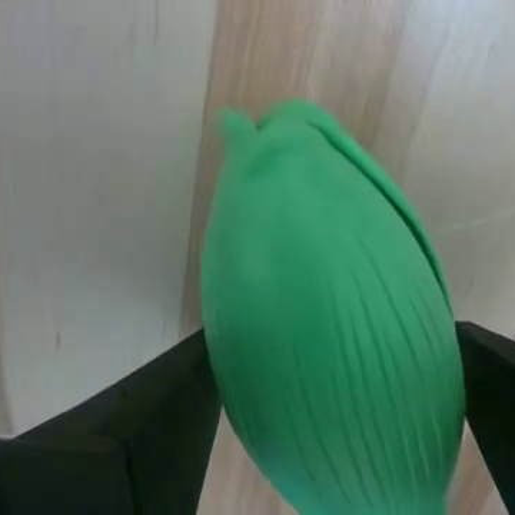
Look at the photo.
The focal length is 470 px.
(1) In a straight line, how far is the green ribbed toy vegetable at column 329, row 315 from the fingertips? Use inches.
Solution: The distance from the fingertips to the green ribbed toy vegetable at column 329, row 315 is 1.5 inches.
